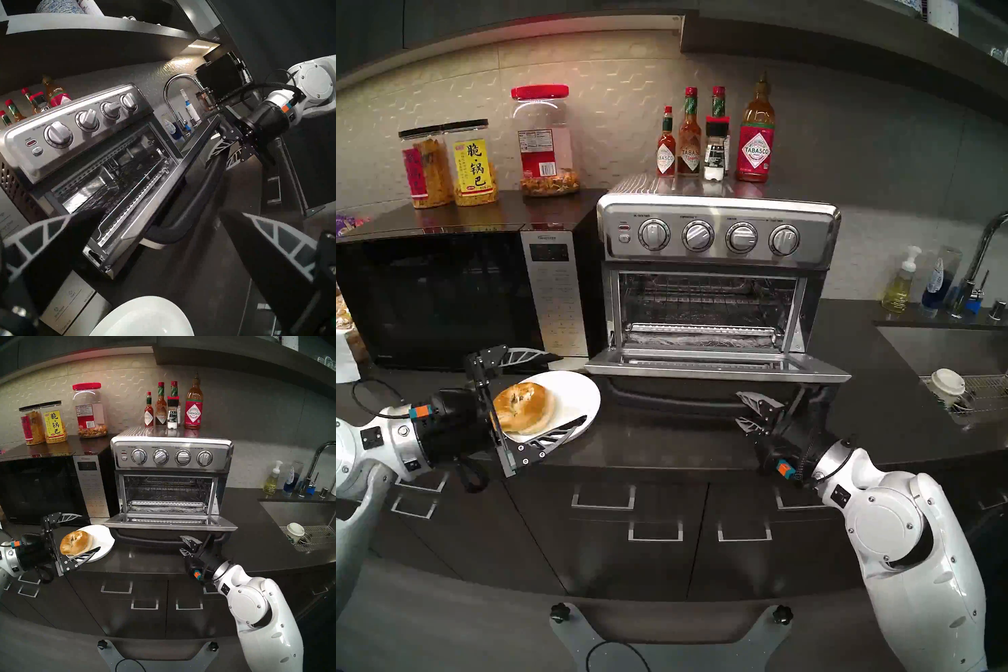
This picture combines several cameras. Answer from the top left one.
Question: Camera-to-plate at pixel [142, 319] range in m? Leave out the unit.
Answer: 0.215

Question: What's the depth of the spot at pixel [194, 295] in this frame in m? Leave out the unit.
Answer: 0.227

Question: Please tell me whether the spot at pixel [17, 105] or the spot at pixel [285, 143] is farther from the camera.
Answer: spot at pixel [285, 143]

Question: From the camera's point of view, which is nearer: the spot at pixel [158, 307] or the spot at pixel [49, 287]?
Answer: spot at pixel [49, 287]

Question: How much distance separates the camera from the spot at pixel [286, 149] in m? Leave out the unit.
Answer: 0.964

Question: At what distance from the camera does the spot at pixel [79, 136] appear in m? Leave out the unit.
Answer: 0.323

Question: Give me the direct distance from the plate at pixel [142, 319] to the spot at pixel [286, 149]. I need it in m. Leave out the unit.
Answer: 1.079

